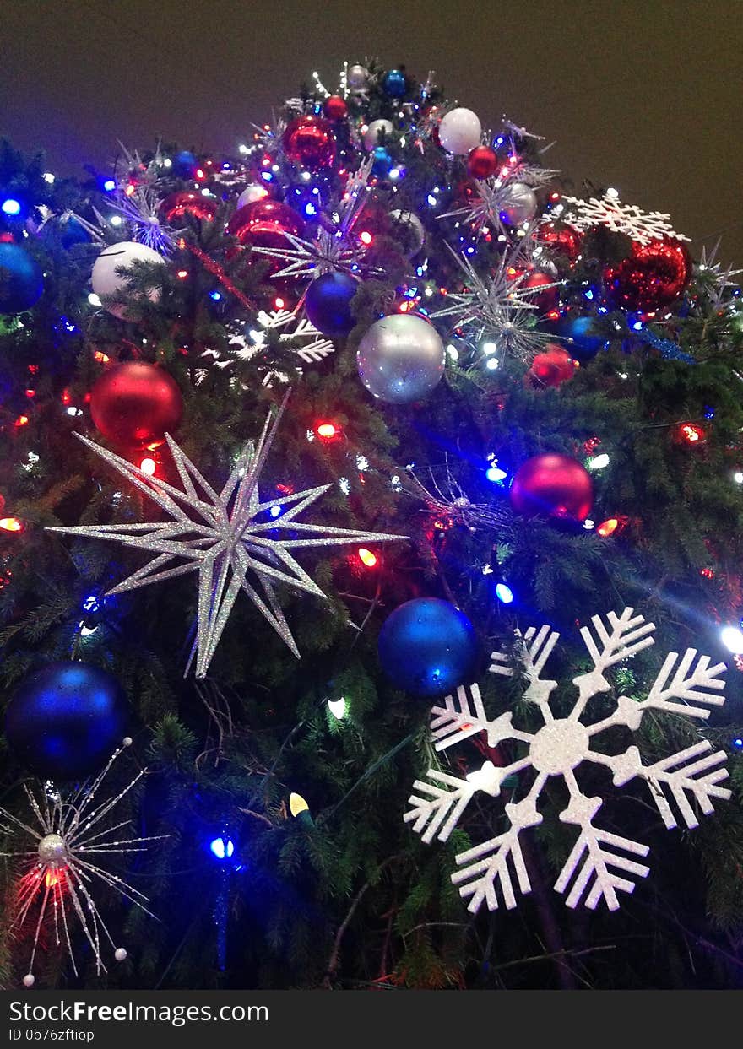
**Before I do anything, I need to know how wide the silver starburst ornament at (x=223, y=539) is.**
38.5 cm.

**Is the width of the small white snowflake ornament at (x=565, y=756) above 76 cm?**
Nope.

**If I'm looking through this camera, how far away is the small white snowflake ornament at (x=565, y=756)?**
69.4 cm.

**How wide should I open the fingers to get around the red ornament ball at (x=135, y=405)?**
10.9 cm.

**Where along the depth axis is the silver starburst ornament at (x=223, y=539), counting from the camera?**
73.3 cm.

